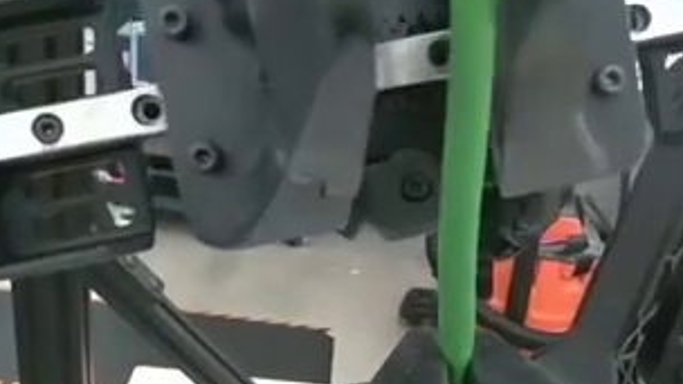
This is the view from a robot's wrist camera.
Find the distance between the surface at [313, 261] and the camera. ~261.0 cm.
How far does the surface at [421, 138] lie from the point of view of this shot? ~14.4 cm.
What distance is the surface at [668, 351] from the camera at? ~212.0 cm.
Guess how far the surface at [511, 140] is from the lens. ~12.2 cm.
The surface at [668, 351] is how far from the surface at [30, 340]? ~209.2 cm.
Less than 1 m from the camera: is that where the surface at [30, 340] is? Yes.
